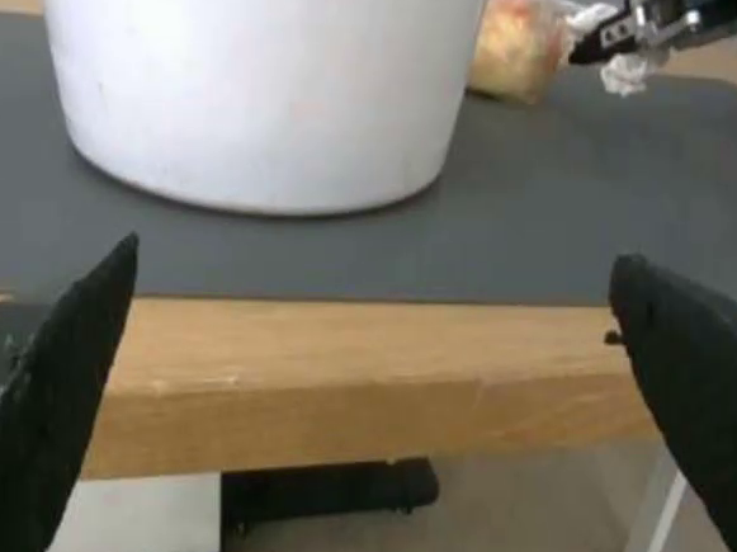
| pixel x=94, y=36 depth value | 22 centimeters |
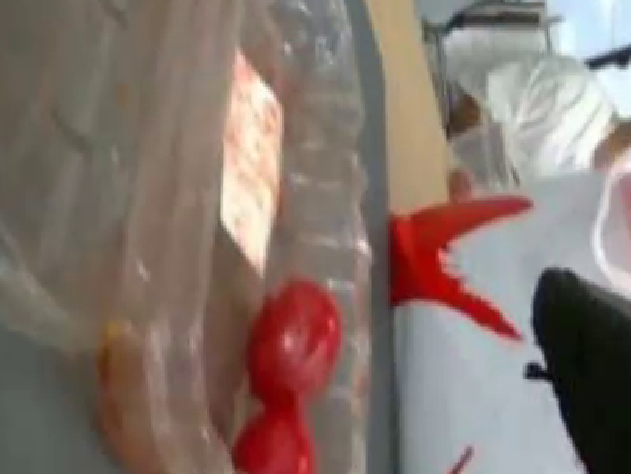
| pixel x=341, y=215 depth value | 24 centimeters |
